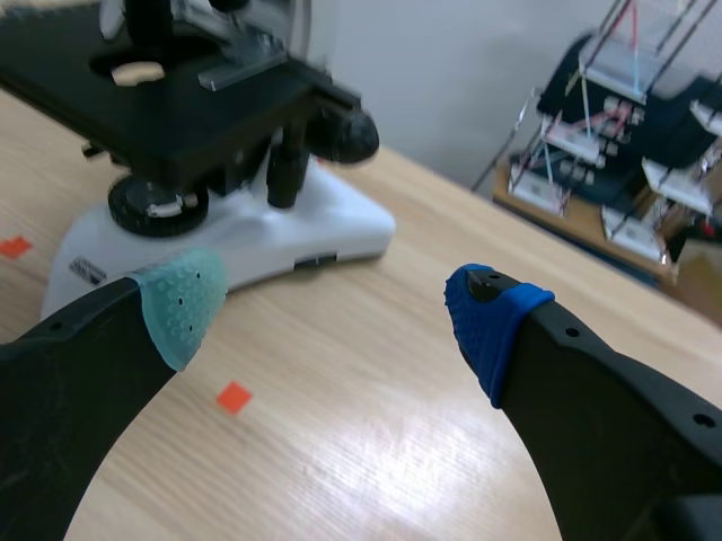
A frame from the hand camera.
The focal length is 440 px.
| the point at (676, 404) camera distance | 2.7 inches |
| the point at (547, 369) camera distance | 3.6 inches |
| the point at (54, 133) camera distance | 17.3 inches |
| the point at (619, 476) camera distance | 2.9 inches |
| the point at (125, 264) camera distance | 11.3 inches |
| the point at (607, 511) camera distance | 3.0 inches |
